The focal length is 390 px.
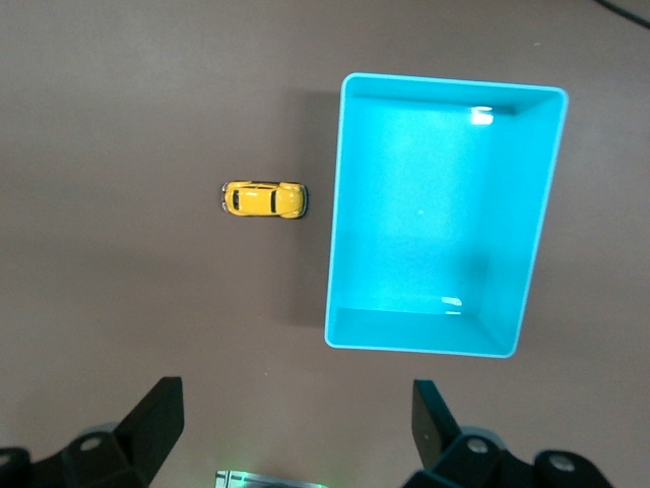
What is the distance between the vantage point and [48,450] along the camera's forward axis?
65.9 centimetres

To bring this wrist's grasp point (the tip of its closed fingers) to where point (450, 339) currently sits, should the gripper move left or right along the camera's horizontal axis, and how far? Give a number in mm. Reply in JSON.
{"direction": "right", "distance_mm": 169}

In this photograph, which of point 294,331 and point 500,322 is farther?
point 294,331

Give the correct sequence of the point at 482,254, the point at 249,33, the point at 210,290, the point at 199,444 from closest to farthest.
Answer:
the point at 249,33 → the point at 482,254 → the point at 210,290 → the point at 199,444

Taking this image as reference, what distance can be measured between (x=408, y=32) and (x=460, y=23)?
0.215 feet

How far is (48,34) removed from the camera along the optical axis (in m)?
0.497

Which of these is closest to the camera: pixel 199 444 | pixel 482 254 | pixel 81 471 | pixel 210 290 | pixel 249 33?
pixel 81 471

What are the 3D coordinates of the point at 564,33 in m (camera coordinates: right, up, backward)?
(0.299, 0.269, -0.492)

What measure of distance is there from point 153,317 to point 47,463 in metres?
0.527

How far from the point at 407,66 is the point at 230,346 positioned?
473 mm

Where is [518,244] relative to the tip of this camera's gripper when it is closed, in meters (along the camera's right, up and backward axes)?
(0.235, 0.061, -0.296)

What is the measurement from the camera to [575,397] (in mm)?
624

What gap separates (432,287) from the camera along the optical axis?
57.0 cm

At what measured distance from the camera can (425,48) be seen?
19.61 inches

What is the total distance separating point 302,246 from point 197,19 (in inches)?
12.67

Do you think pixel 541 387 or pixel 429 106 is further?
pixel 541 387

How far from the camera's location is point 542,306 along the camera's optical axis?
586mm

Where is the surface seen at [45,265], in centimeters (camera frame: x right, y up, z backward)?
(-41.7, -3.0, -57.6)

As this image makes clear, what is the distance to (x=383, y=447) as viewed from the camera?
0.652 m

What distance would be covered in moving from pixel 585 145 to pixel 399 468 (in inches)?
22.68

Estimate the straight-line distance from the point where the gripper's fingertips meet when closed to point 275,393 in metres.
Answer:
0.501

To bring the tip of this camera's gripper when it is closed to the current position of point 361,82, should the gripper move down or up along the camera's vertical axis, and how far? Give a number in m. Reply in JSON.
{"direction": "up", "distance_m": 0.234}

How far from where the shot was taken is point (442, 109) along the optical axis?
510mm

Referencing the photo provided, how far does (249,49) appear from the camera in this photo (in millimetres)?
500

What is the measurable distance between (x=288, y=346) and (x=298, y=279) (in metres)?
0.110

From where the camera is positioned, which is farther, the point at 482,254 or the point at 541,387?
the point at 541,387

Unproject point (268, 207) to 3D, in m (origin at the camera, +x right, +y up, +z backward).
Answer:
(-0.076, 0.049, -0.512)
